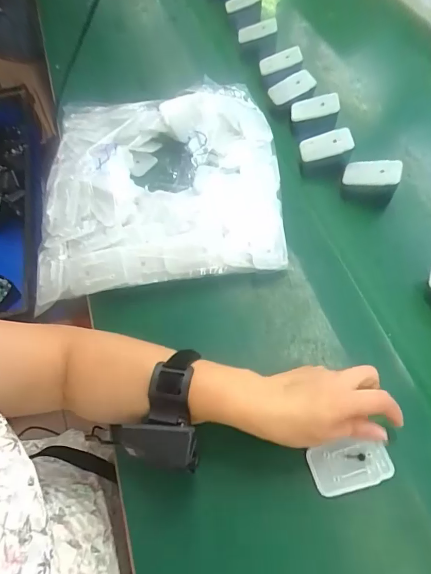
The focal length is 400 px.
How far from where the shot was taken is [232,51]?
33.14 inches

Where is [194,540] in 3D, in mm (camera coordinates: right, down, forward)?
(-18, 215, 334)

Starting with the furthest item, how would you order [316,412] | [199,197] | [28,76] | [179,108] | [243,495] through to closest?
[28,76]
[179,108]
[199,197]
[243,495]
[316,412]

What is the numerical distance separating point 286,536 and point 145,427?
0.149 m

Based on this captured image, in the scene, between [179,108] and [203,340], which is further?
[179,108]

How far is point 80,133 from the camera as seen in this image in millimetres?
533

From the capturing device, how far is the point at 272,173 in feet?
1.666

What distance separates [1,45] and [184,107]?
85.3 cm

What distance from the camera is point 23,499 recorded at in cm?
26.1

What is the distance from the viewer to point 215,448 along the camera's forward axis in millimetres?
363

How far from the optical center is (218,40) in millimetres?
816

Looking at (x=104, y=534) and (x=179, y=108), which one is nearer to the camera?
(x=104, y=534)

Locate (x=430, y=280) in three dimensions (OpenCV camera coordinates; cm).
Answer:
(23.5, -0.7, 43.2)

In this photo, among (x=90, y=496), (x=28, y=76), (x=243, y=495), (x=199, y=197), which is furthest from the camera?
(x=28, y=76)

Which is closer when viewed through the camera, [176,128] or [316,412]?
[316,412]

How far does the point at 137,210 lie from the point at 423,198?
0.362 meters

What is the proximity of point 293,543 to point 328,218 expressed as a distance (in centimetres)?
37.0

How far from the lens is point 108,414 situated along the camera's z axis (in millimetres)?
353

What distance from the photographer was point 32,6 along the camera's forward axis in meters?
1.002

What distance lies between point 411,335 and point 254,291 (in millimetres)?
173

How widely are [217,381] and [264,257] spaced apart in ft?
0.546

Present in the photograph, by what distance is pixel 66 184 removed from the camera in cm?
47.5

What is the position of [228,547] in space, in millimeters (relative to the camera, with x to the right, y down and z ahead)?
(11, 220, 332)
